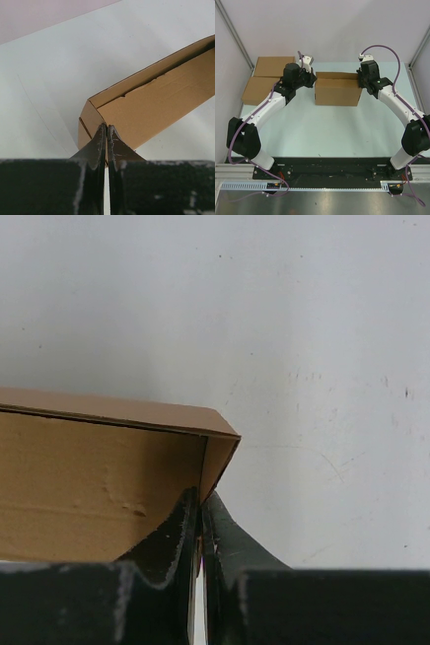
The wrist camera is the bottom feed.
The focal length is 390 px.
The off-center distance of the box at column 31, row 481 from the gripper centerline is 7.2 cm to the left.
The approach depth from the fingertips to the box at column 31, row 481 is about 1.3 cm.
